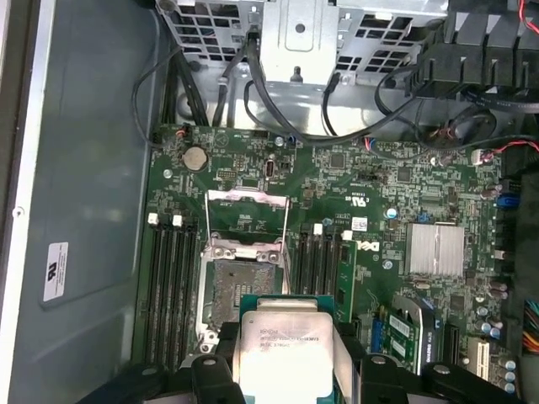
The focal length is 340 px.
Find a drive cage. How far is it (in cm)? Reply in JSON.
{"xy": [337, 34], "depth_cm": 21.3}
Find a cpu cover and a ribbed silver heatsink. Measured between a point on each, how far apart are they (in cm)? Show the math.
Cpu cover: at (245, 194), depth ≈ 28.8 cm
Ribbed silver heatsink: at (435, 248), depth ≈ 27.4 cm
Gap in the image plane ≈ 16.4 cm
Depth gap = 28.8 − 27.4 = 1.4 cm
Total distance = √(gap in the image plane² + depth gap²) = √(16.4² + 1.4²) = 16.5 cm
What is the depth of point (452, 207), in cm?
28.5
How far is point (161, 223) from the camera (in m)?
0.275
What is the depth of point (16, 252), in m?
0.140
